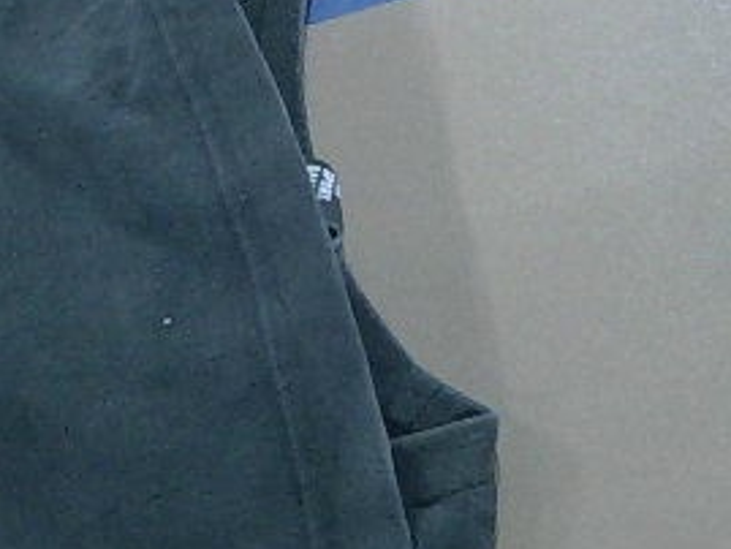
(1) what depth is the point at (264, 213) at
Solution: 30.6 centimetres
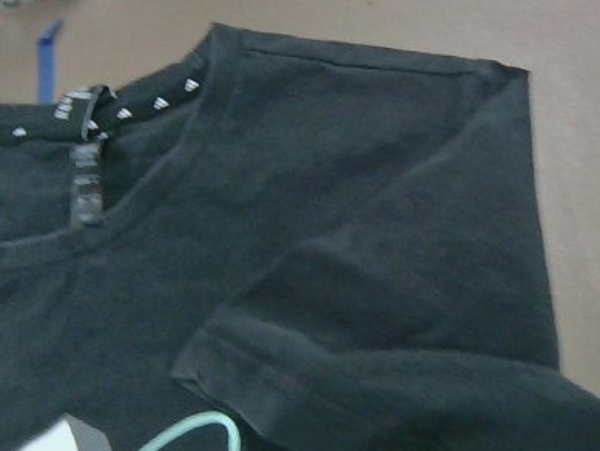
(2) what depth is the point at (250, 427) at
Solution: 30.8 centimetres
